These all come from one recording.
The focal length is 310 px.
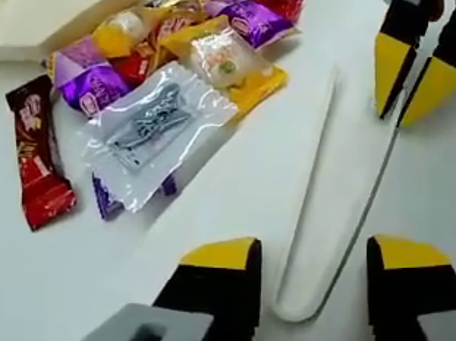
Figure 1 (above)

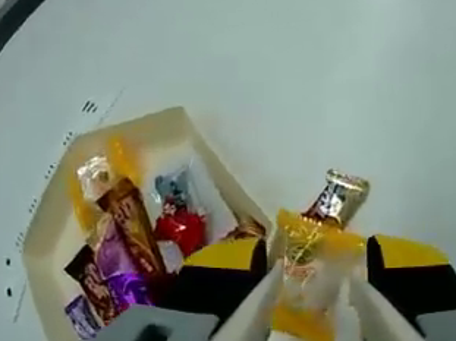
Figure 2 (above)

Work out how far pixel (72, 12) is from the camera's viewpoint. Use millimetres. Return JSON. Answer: {"result_mm": 499}
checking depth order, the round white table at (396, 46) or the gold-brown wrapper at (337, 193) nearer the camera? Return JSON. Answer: {"result": "gold-brown wrapper"}
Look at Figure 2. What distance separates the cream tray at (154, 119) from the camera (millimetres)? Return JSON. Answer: {"result_mm": 227}
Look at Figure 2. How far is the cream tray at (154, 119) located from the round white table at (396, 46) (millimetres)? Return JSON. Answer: {"result_mm": 204}
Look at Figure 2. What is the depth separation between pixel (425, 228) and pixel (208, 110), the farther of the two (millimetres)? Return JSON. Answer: {"result_mm": 99}
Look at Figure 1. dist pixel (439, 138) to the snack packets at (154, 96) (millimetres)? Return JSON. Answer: {"result_mm": 172}
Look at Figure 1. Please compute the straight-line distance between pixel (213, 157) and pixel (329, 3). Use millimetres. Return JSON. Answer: {"result_mm": 170}
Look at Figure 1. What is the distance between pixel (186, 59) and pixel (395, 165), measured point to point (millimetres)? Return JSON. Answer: {"result_mm": 136}
